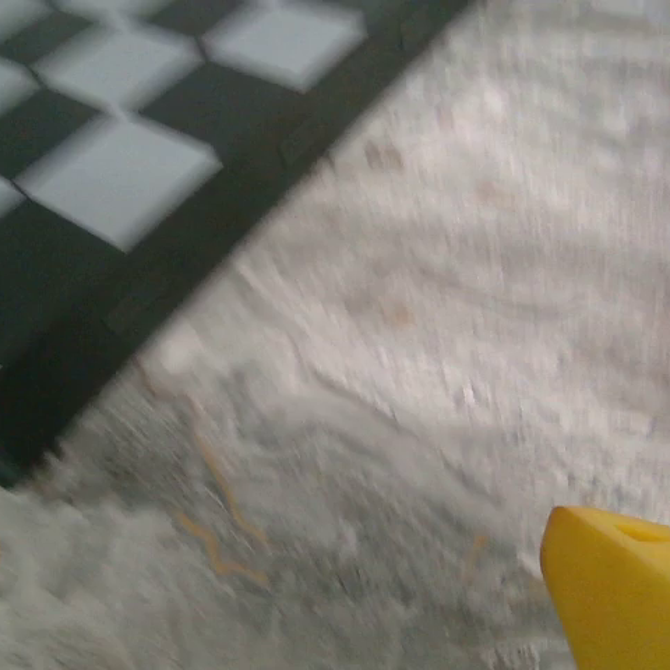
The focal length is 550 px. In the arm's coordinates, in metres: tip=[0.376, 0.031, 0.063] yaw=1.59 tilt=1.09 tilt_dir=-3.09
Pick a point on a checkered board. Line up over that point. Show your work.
Checkered board: pixel (14, 183)
Spot straight below the gripper: (275, 595)
Error right in the image ~ -0.070 m
Error up in the image ~ 0.097 m
Image right, in the arm's axes = (cos(yaw), sin(yaw)) = (cos(1.59), sin(1.59)) = (-0.019, 1.000)
Image up, in the arm's axes = (-sin(yaw), cos(yaw)) = (-1.000, -0.019)
Move = error right * image right + error up * image up = -0.070 * (-0.019, 1.000) + 0.097 * (-1.000, -0.019) = (-0.096, -0.072) m
Target = tip + move = (0.376, 0.031) + (-0.096, -0.072) = (0.280, -0.041) m
Distance to move = sqrt((-0.096)**2 + (-0.072)**2) = 0.120 m
Lined up to begin with (within 0.02 m)? 0.120 >= 0.02, so no
